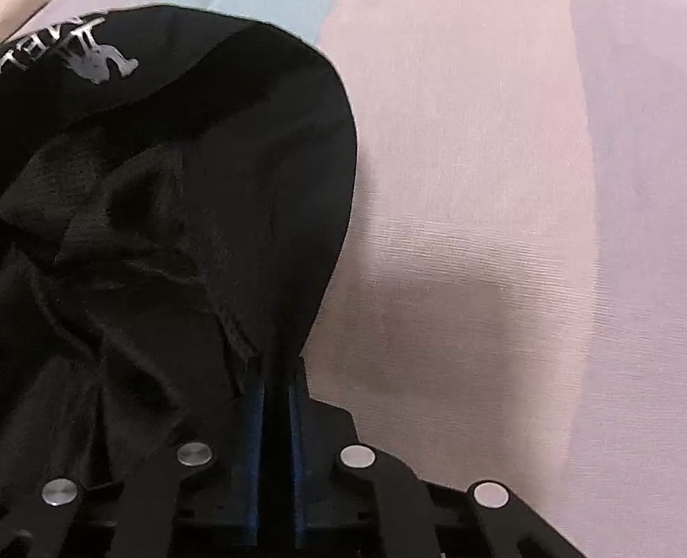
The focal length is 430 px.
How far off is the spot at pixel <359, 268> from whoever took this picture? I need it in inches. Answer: roughly 7.0 inches
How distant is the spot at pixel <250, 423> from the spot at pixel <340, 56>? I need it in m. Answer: roughly 0.209 metres
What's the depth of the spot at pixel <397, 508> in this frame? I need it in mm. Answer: roughly 65 millimetres
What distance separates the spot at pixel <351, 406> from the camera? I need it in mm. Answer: roughly 158 millimetres
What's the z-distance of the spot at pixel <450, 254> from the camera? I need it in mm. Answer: roughly 177 millimetres
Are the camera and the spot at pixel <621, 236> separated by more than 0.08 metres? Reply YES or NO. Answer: YES
